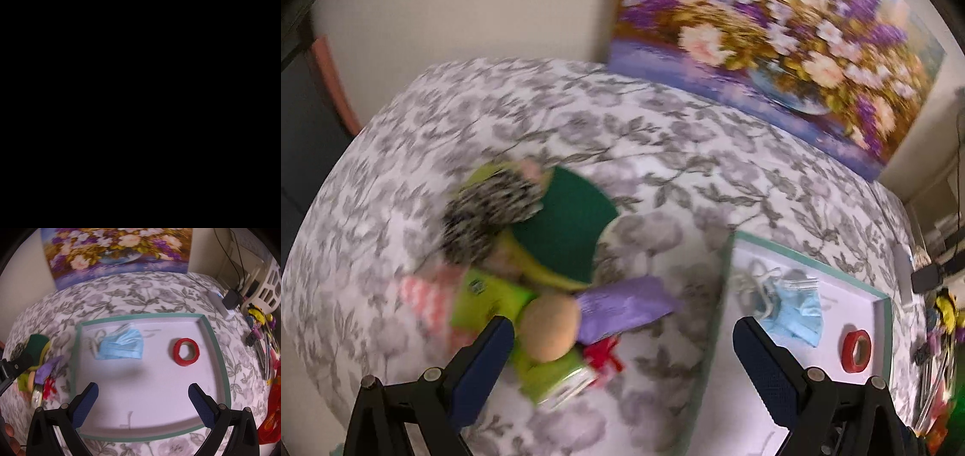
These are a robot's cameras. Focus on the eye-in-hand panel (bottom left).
farther of the surface at 208,288 and the teal-rimmed white tray seen at 217,350 = the surface at 208,288
viewer distance to the red tape roll seen at 186,351 = 20.9 cm
the surface at 79,382 z distance from camera = 18.0 cm
